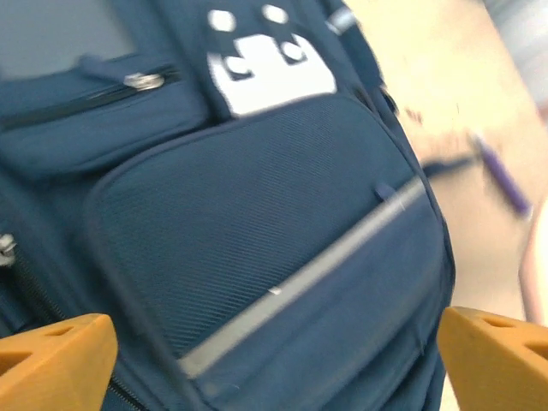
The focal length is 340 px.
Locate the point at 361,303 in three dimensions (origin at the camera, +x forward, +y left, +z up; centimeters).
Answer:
(20.1, -5.5, -6.0)

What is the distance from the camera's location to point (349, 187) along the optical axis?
0.230m

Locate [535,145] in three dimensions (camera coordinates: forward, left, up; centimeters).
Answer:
(52.3, -42.0, 9.1)

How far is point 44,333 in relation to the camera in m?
0.080

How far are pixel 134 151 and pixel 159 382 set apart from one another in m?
0.119

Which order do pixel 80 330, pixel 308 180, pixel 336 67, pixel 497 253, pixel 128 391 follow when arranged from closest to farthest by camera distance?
pixel 80 330
pixel 128 391
pixel 308 180
pixel 336 67
pixel 497 253

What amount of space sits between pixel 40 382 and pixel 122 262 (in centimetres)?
8.8

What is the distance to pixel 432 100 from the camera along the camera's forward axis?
1.481ft

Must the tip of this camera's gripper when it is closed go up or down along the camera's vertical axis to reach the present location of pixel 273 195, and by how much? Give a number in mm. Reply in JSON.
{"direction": "up", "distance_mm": 39}

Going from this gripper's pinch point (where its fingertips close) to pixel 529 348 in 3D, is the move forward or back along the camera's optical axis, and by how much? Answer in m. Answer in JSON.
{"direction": "back", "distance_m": 0.025}

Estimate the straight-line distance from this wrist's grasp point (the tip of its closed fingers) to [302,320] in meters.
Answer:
0.091

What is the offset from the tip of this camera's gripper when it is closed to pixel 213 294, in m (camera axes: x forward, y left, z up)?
(0.069, 0.029, -0.011)

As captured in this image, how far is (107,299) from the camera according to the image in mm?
156

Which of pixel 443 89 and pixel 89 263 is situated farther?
pixel 443 89

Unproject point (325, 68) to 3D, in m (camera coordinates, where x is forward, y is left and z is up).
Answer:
(0.281, -0.047, 0.113)

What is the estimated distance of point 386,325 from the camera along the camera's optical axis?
20.7cm

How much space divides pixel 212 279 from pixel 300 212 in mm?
69

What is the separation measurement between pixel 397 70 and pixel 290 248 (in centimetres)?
36.0

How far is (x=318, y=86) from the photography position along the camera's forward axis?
270mm

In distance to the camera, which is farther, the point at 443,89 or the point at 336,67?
the point at 443,89

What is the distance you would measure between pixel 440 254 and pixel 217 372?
0.185 metres

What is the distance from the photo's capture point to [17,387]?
6.2cm

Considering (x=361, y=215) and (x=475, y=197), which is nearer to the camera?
(x=361, y=215)

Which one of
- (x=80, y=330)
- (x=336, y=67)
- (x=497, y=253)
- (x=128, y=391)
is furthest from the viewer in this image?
(x=497, y=253)

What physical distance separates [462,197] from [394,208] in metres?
0.221

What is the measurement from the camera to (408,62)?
0.460 metres

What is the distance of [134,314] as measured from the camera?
0.148 meters
